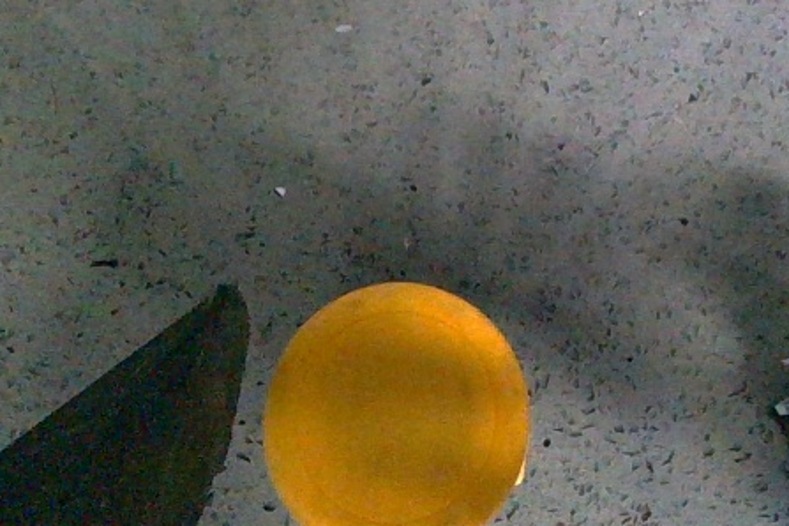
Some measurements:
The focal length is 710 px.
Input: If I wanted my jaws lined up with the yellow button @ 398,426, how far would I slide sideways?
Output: Left by 1.8 cm
